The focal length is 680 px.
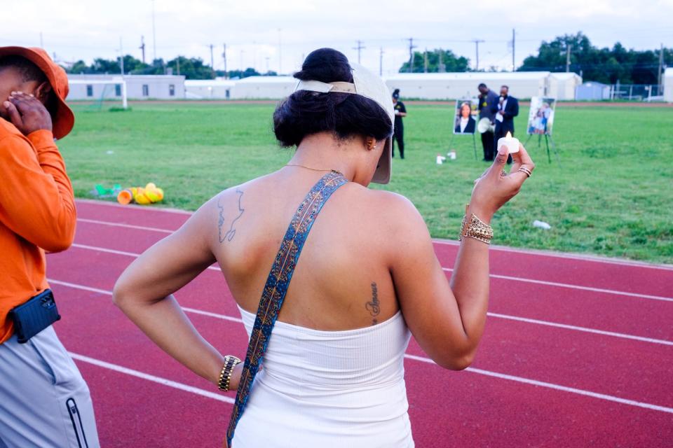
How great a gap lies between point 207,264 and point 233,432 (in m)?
0.41

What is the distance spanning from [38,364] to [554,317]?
178 inches

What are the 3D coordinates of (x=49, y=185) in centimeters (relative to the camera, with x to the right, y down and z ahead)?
(-81, -11, 191)

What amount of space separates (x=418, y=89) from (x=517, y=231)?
62.1 metres

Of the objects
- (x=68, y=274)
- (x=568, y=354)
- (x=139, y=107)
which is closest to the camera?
(x=568, y=354)

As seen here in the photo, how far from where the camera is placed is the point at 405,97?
65688 millimetres

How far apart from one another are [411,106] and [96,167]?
120 feet

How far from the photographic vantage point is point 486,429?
3836mm

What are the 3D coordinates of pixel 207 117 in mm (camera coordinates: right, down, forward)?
(-6964, -5750, 36812)

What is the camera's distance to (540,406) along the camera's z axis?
13.5ft

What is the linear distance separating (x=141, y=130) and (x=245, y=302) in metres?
27.6

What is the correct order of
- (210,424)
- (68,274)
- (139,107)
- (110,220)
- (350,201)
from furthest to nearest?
(139,107), (110,220), (68,274), (210,424), (350,201)

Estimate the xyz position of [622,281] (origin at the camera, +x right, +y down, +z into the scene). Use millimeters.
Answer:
(2844, 576, 6770)

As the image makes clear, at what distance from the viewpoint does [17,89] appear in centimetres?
212

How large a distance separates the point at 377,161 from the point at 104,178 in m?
13.7

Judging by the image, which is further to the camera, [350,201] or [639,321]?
[639,321]

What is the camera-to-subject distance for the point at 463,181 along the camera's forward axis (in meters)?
13.3

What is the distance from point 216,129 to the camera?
28.2m

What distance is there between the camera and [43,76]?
216 centimetres

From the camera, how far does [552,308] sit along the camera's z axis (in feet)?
19.4

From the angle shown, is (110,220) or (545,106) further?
(545,106)

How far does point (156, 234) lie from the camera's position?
8.98 metres

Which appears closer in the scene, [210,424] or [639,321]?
[210,424]
